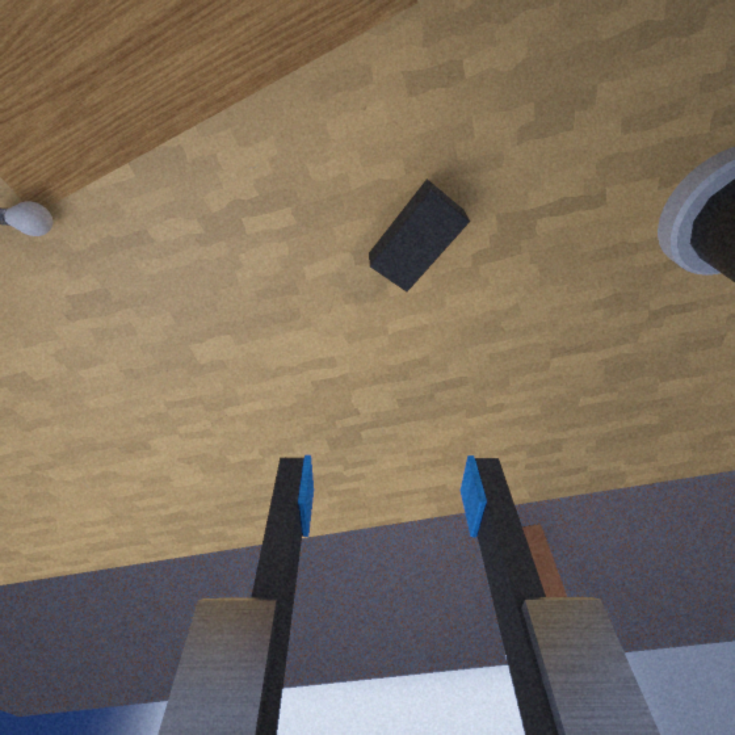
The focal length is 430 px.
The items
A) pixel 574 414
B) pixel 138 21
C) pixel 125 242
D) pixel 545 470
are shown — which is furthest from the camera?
pixel 545 470

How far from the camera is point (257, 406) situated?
44.0 centimetres

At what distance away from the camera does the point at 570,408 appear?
449 mm

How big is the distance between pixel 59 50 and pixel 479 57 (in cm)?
25.2

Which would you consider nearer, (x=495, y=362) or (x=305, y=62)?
(x=305, y=62)

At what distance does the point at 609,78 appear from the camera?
0.271m

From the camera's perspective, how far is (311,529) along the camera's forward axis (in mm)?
582

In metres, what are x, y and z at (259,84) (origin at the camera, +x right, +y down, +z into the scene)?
(-0.068, -0.177, 0.270)

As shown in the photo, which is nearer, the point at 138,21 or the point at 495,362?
the point at 138,21

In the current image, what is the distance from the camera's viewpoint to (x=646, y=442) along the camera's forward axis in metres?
0.485

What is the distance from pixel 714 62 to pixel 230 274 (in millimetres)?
355

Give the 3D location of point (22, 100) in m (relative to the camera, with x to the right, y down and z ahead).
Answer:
(-0.218, -0.169, 0.273)

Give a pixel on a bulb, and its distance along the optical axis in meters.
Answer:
[28, 218], 0.297 meters

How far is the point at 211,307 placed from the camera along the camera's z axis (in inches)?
14.49

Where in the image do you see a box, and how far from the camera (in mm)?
(418, 236), 305 mm

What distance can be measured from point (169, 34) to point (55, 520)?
1.886 ft

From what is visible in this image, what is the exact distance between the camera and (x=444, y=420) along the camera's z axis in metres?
0.457

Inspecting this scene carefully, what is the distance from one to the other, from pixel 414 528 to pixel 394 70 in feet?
7.492

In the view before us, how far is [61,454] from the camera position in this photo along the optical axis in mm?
480
